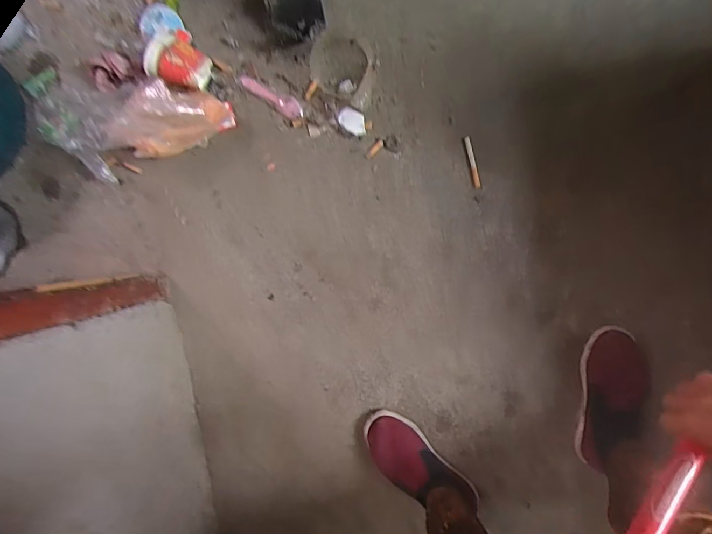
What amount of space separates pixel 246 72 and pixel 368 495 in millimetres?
752

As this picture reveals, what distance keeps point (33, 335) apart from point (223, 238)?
0.319 meters

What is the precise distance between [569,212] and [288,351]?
521 millimetres

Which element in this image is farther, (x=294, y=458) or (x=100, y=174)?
(x=294, y=458)

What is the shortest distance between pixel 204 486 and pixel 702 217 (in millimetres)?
928

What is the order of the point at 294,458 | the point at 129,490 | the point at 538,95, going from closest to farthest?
the point at 129,490, the point at 538,95, the point at 294,458

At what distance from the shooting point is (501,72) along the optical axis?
68.0 cm

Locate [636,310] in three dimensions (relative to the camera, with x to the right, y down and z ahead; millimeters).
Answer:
(460, 72, 697)

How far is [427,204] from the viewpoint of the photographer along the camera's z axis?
0.704 metres

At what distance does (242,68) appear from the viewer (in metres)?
0.700

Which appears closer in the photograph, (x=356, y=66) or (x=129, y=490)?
(x=129, y=490)

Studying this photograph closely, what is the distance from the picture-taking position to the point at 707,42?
659 millimetres

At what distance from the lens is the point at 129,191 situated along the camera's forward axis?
2.286 feet

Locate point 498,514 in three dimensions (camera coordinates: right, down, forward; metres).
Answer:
(0.248, 0.430, 0.736)

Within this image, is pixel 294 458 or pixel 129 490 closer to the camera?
pixel 129 490

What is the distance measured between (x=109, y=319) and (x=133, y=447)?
202 mm

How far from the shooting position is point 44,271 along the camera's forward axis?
2.149 ft

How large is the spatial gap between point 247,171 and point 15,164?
0.368 m

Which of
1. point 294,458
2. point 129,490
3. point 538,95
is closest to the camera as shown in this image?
point 129,490

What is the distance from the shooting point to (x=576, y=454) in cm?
71.1

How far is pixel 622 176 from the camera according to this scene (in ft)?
2.241

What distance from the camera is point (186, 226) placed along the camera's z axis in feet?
2.306

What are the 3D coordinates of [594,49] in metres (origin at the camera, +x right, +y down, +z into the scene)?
(0.377, -0.344, 0.670)
